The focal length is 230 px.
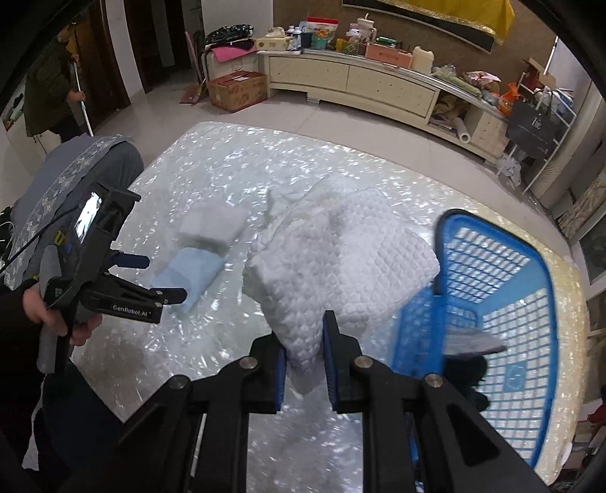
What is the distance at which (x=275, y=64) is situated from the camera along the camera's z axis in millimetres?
1150

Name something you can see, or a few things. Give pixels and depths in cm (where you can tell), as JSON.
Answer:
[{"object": "blue sponge", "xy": [193, 273], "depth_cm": 28.8}, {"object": "white quilted cloth", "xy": [341, 257], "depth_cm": 11.7}, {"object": "white sponge", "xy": [212, 226], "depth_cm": 30.1}, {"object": "blue basket", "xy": [503, 303]}, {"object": "cream cabinet", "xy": [352, 82], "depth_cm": 113.6}]

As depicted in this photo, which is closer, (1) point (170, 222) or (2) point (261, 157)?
(1) point (170, 222)

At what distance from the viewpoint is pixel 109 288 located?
151 millimetres

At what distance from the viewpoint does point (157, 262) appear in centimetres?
29.3

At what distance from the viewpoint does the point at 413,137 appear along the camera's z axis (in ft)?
4.013

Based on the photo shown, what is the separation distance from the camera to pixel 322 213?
0.115m

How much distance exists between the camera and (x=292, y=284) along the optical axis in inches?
3.95

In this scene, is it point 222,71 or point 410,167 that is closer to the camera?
point 410,167

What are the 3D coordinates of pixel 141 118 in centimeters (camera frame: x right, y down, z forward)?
(-152.6, -130.0, 145.7)

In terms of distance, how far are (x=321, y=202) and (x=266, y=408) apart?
0.327ft

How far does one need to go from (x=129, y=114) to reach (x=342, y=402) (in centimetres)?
284.3

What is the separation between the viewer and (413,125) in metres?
1.237

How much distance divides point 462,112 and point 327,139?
1.135 metres

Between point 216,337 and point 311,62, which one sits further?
point 311,62

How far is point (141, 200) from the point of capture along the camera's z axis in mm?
352

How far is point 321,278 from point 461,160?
1596 mm

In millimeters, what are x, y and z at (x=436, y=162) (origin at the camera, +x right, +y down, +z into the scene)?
(770, -556, 1119)
